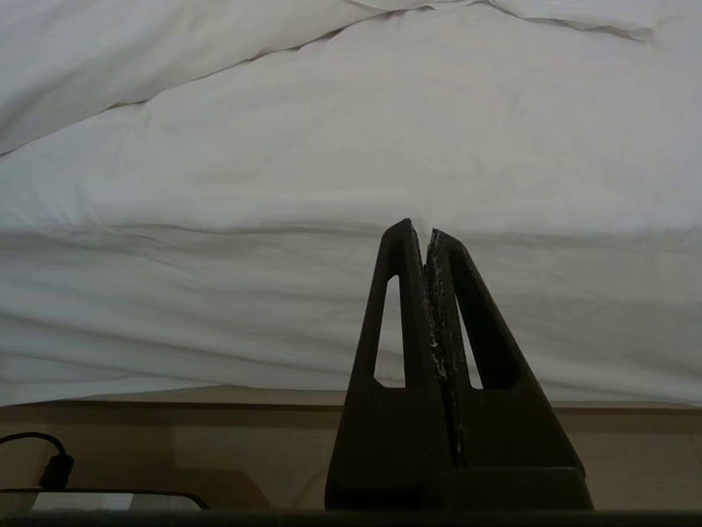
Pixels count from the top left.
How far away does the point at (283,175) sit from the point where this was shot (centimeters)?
33.2
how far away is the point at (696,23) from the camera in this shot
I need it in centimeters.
41.7
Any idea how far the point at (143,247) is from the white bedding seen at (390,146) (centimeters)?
19.4
